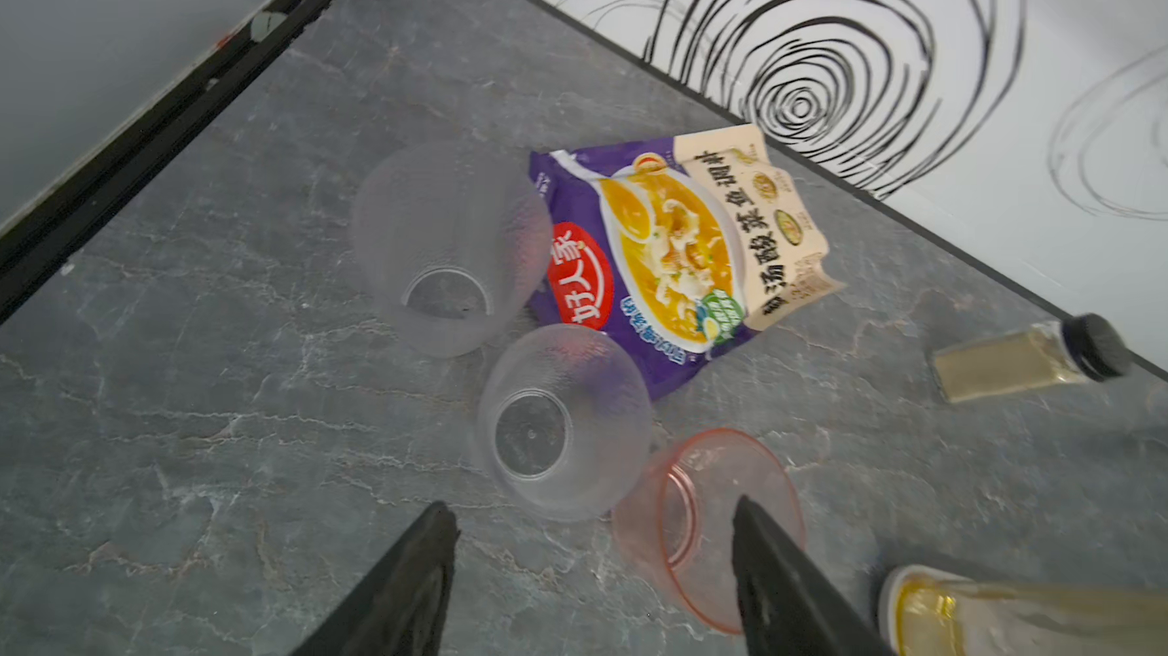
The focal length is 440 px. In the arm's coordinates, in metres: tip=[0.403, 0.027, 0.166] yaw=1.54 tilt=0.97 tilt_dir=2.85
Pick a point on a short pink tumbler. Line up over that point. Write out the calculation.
Short pink tumbler: at (675, 518)
Going straight down, the gripper lands at: (484, 514)
Offset right in the picture ~ 0.110 m
Offset up in the picture ~ -0.004 m
Picture right, in the arm's axes = (cos(yaw), sin(yaw)) = (cos(1.54), sin(1.54)) = (0.031, 1.000)
Picture up, in the arm's axes = (-sin(yaw), cos(yaw)) = (-1.000, 0.031)
Move = offset right * picture right + offset up * picture up = 0.110 * (0.031, 1.000) + (-0.004) * (-1.000, 0.031) = (0.007, 0.110) m
Target = tip + move = (0.403, 0.027) + (0.007, 0.110) = (0.410, 0.137) m
Distance to move = sqrt(0.007**2 + 0.110**2) = 0.110 m
Lined up to begin with (within 0.02 m)? 0.110 >= 0.02, so no
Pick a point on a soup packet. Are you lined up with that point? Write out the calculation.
Soup packet: at (689, 245)
Going straight down, the gripper lands at: (484, 514)
Offset right in the picture ~ 0.124 m
Offset up in the picture ~ 0.157 m
Picture right, in the arm's axes = (cos(yaw), sin(yaw)) = (cos(1.54), sin(1.54)) = (0.031, 1.000)
Picture up, in the arm's axes = (-sin(yaw), cos(yaw)) = (-1.000, 0.031)
Move = offset right * picture right + offset up * picture up = 0.124 * (0.031, 1.000) + 0.157 * (-1.000, 0.031) = (-0.153, 0.129) m
Target = tip + move = (0.403, 0.027) + (-0.153, 0.129) = (0.250, 0.156) m
Distance to move = sqrt((-0.153)**2 + 0.129**2) = 0.200 m
Lined up (within 0.02 m)? 0.200 >= 0.02, so no
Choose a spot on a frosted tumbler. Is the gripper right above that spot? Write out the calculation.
Frosted tumbler: at (562, 433)
Going straight down, the gripper lands at: (484, 514)
Offset right in the picture ~ 0.041 m
Offset up in the picture ~ 0.038 m
Picture right, in the arm's axes = (cos(yaw), sin(yaw)) = (cos(1.54), sin(1.54)) = (0.031, 1.000)
Picture up, in the arm's axes = (-sin(yaw), cos(yaw)) = (-1.000, 0.031)
Move = offset right * picture right + offset up * picture up = 0.041 * (0.031, 1.000) + 0.038 * (-1.000, 0.031) = (-0.037, 0.042) m
Target = tip + move = (0.403, 0.027) + (-0.037, 0.042) = (0.366, 0.069) m
Distance to move = sqrt((-0.037)**2 + 0.042**2) = 0.056 m
Lined up (within 0.02 m)? 0.056 >= 0.02, so no
